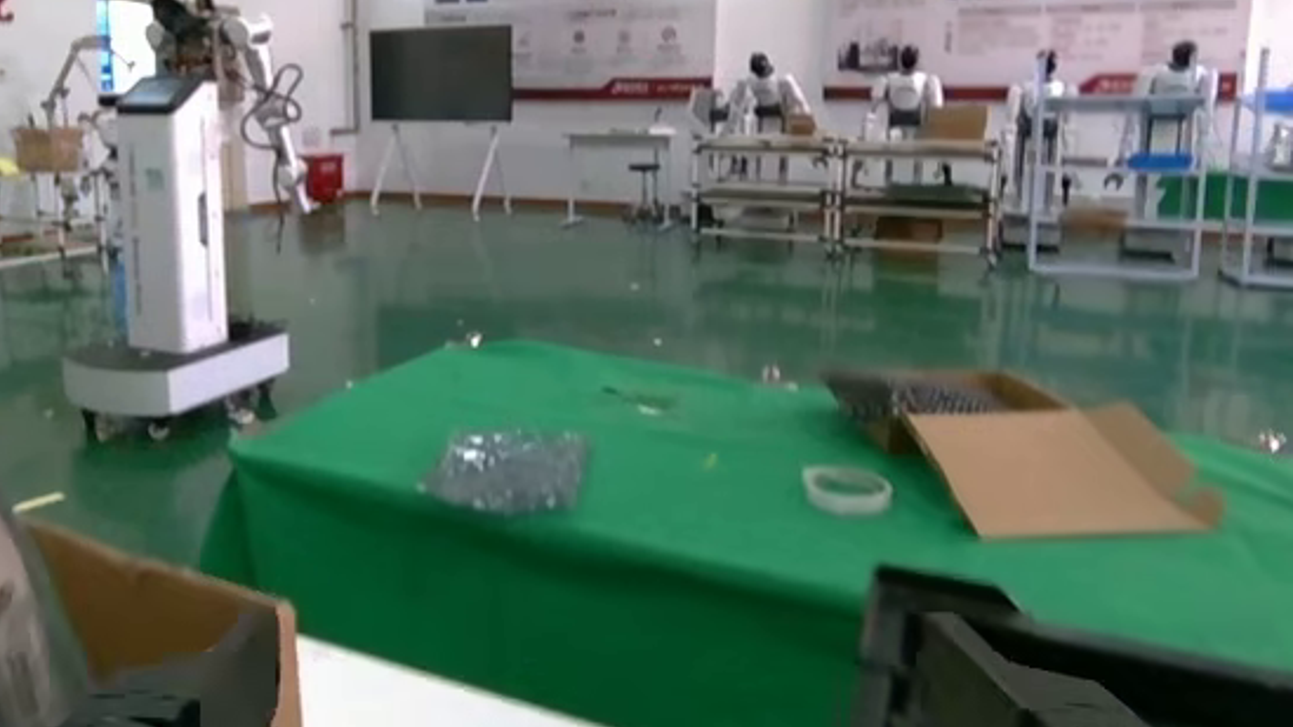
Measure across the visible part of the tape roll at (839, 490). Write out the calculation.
True span ≈ 9.4 cm
Edge pixels: (806, 490), (893, 490)
Span in pixels = 893 − 806 = 87 px
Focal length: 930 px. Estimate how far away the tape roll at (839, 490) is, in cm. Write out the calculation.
Depth = focal length × true span ÷ span in pixels = 930 × 9.4 ÷ 87 = 100.5 cm
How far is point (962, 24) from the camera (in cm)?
633.5
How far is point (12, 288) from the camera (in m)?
5.034
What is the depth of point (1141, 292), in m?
4.936
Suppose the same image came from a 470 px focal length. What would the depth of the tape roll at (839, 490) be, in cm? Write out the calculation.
Depth = focal length × true span ÷ span in pixels = 470 × 9.4 ÷ 87 = 50.8 cm
